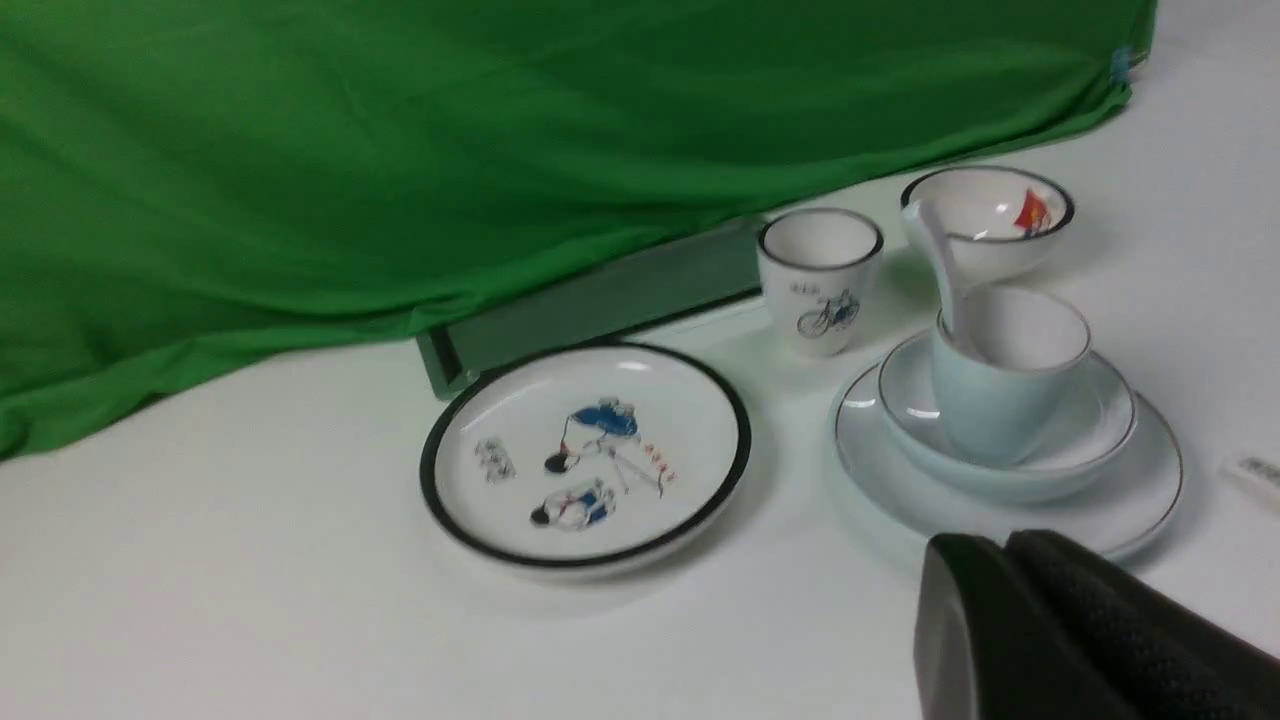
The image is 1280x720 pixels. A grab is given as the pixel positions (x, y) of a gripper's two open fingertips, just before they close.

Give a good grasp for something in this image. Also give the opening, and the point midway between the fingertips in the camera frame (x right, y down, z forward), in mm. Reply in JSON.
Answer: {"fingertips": [[747, 278], [890, 280]], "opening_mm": 90, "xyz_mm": [112, -59, 579]}

